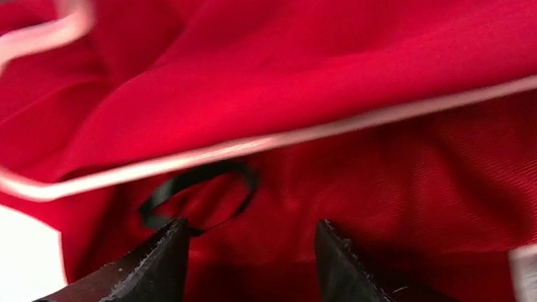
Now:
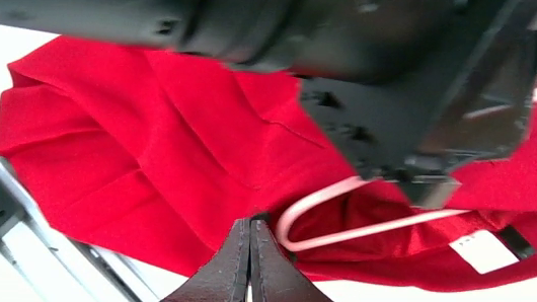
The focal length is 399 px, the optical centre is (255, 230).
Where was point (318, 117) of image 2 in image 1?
moved
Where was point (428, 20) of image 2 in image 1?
out of view
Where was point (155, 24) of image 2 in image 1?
out of view
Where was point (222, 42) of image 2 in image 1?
out of view
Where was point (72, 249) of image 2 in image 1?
out of view
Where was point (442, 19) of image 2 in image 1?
out of view
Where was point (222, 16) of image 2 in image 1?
out of view
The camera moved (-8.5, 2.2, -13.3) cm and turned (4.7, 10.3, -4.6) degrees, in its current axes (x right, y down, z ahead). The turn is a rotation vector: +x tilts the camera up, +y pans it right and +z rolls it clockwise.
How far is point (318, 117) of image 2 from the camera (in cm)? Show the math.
Match in image 1: it moved, so can't triangulate
Estimated depth ≈ 12.5 cm
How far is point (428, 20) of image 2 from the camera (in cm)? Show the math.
Match in image 1: out of view, so can't triangulate
Estimated depth ≈ 9.2 cm
